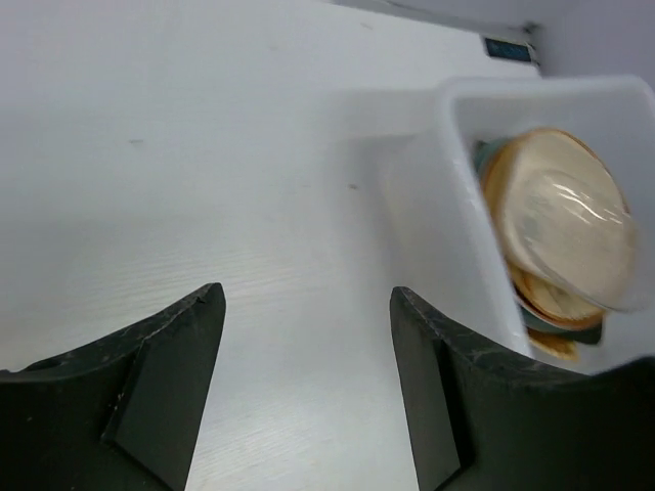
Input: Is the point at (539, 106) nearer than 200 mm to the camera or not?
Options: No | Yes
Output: No
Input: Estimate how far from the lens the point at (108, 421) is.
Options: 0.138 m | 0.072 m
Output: 0.072 m
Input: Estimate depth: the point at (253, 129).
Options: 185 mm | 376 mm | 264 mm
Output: 376 mm
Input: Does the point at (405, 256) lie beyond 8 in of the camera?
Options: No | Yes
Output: Yes
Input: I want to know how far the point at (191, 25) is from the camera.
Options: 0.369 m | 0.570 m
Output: 0.369 m
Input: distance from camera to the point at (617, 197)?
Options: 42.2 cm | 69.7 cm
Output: 42.2 cm
